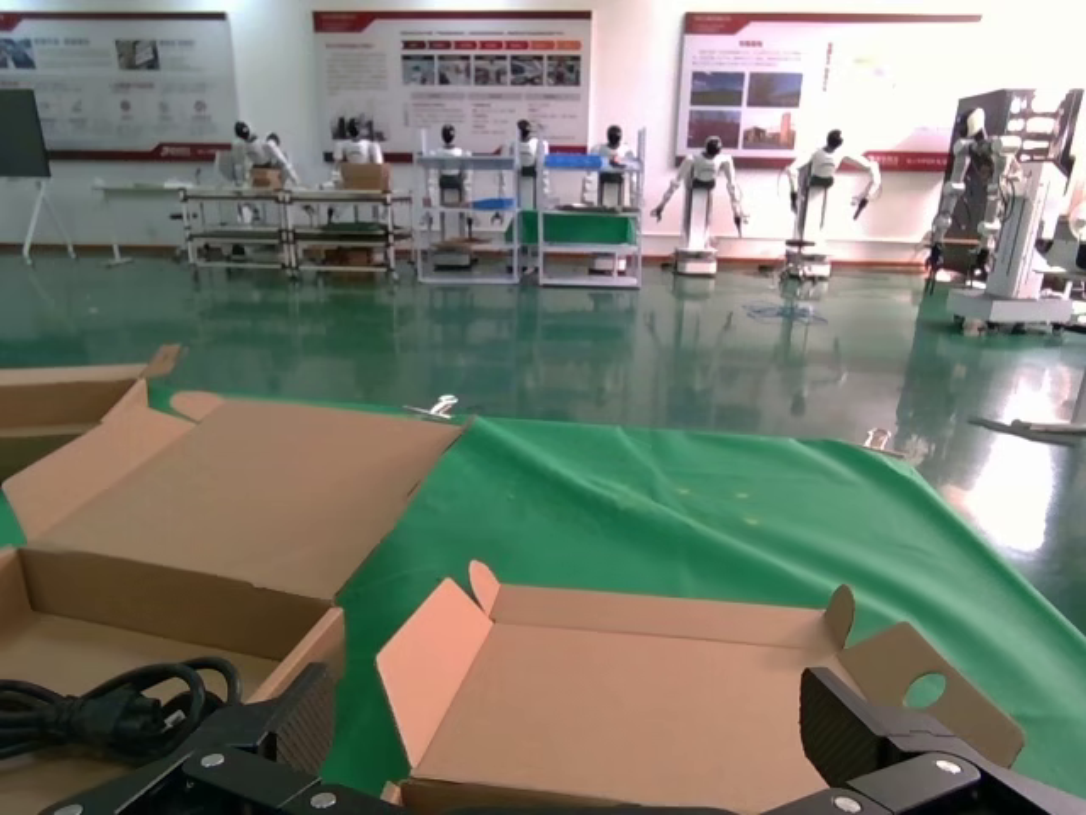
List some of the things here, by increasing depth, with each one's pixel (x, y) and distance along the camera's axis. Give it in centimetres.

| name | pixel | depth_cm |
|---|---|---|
| black power cable | [116, 719] | 33.8 |
| open brown cardboard box | [503, 695] | 36.9 |
| open brown cardboard box | [233, 528] | 46.3 |
| open brown cardboard box | [41, 410] | 77.6 |
| white humanoid robot | [1024, 199] | 405.1 |
| white humanoid robot | [811, 179] | 455.3 |
| white humanoid robot | [698, 174] | 473.7 |
| white humanoid robot | [611, 187] | 495.4 |
| wall poster board | [772, 87] | 500.5 |
| white humanoid robot | [533, 184] | 507.5 |
| white metal rack | [626, 272] | 521.7 |
| open brown cardboard box | [360, 177] | 524.6 |
| white humanoid robot | [448, 185] | 530.2 |
| white metal rack | [382, 235] | 533.0 |
| wall poster board | [404, 73] | 538.0 |
| wall poster board | [138, 87] | 548.2 |
| white metal rack | [206, 247] | 561.2 |

